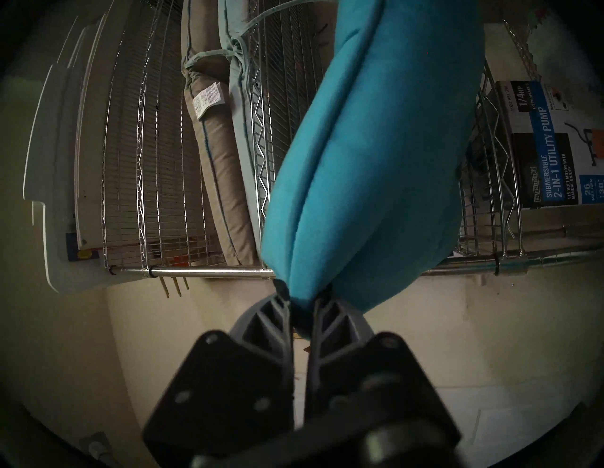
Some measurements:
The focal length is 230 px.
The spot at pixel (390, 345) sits 70 mm from the camera.
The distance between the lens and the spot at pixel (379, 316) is 810 mm.
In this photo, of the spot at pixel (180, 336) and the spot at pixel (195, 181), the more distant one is the spot at pixel (180, 336).
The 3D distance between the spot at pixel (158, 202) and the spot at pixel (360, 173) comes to 701 mm.
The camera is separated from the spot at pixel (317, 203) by 101 mm.
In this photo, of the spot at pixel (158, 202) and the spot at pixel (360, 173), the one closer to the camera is the spot at pixel (360, 173).
